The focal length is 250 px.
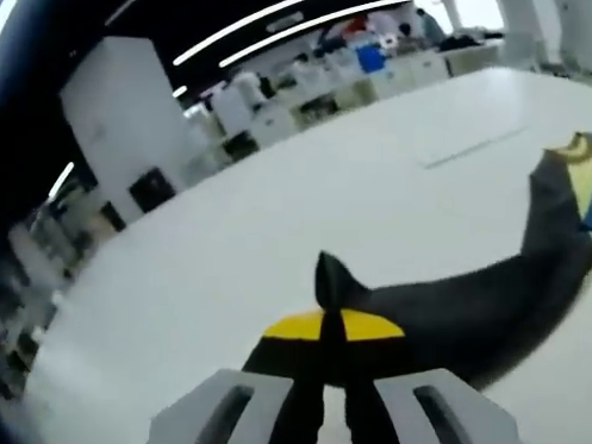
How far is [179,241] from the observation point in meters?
0.643

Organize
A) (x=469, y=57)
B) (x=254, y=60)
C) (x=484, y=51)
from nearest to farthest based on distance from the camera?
1. (x=484, y=51)
2. (x=469, y=57)
3. (x=254, y=60)

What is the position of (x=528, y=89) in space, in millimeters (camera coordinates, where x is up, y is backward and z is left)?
(382, -421, -663)

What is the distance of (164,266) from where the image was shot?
557mm

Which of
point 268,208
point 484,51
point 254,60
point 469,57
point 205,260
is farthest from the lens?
point 254,60

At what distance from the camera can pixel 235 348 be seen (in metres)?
0.266

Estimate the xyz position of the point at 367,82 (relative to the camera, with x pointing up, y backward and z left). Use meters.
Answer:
(1.291, -2.022, -0.632)

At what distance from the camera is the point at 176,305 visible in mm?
396

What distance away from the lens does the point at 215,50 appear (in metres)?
4.398

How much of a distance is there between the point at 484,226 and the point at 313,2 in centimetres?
597.8

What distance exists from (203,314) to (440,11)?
21.168ft

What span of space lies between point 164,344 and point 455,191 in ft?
1.594

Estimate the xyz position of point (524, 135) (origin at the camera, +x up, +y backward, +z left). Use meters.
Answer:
(0.155, -0.299, -0.412)

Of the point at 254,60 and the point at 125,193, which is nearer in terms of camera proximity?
the point at 125,193

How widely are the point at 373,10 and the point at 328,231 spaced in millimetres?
6451

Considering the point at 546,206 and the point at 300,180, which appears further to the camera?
the point at 300,180

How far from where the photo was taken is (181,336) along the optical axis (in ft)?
1.061

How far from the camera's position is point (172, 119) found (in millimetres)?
2696

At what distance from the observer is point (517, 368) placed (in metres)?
0.106

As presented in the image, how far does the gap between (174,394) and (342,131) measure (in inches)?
30.99

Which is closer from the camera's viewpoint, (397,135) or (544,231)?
(544,231)

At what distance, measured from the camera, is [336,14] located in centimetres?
422.1

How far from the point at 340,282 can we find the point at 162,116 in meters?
3.176
